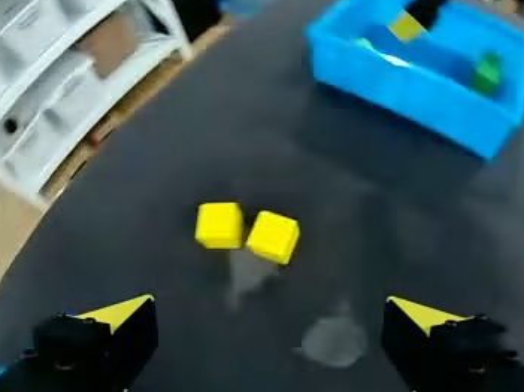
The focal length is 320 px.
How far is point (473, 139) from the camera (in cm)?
25.4
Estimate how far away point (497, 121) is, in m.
0.217
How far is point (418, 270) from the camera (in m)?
0.234
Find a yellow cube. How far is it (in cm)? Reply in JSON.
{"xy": [275, 233], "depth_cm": 24.2}
